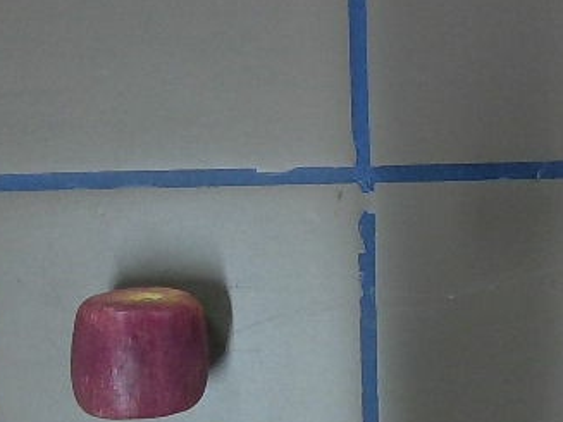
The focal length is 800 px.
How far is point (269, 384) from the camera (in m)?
0.494
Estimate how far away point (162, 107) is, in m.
0.459
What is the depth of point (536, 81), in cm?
45.7
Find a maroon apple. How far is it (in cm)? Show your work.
Pixel: (142, 336)
Opposite edges: (71, 353), (209, 353)
Size in the image = 209 - 71 = 138 px
True size ~ 7.4 cm
Distance from the camera = focal length * true size / size in the image = 800 * 7.4 / 138 = 42.9 cm
